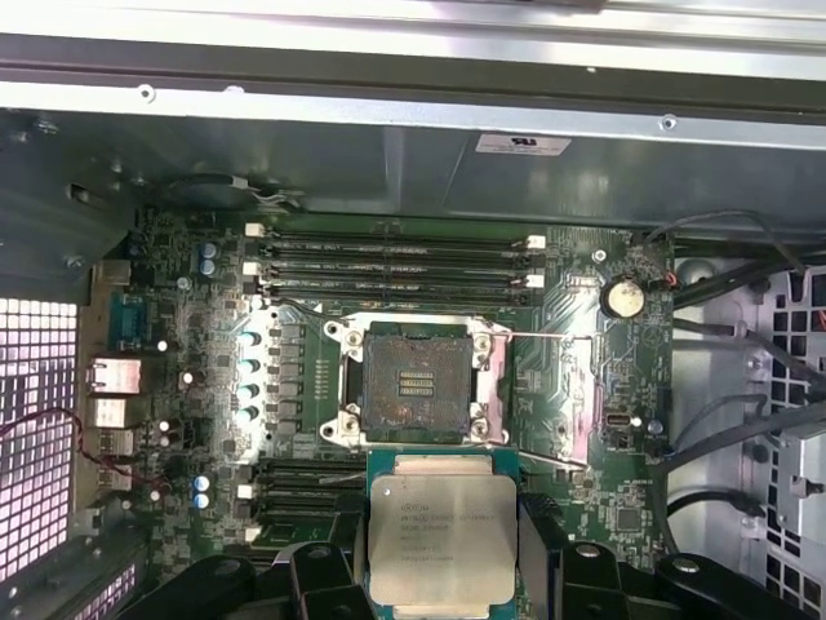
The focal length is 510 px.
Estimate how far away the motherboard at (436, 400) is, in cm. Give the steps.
True span ≈ 30.4 cm
Edge pixels: (94, 393), (669, 406)
Apparent span = sqrt((669 - 94)^2 + (406 - 393)^2) = 575 px
Depth = focal length * true span / apparent span = 510 * 30.4 / 575 = 27.0 cm
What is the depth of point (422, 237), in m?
0.284
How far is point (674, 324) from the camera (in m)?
0.301
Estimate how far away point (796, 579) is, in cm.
27.3
